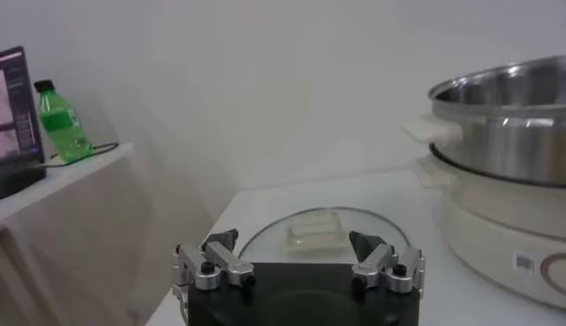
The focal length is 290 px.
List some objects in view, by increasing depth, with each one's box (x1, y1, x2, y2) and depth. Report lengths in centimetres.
1. white electric steamer pot: [404, 57, 566, 308]; 28.0 cm
2. glass pot lid: [240, 207, 409, 264]; 47.3 cm
3. green plastic bottle: [34, 80, 94, 162]; 57.4 cm
4. computer monitor: [0, 47, 44, 168]; 65.0 cm
5. black cable: [36, 142, 119, 168]; 65.3 cm

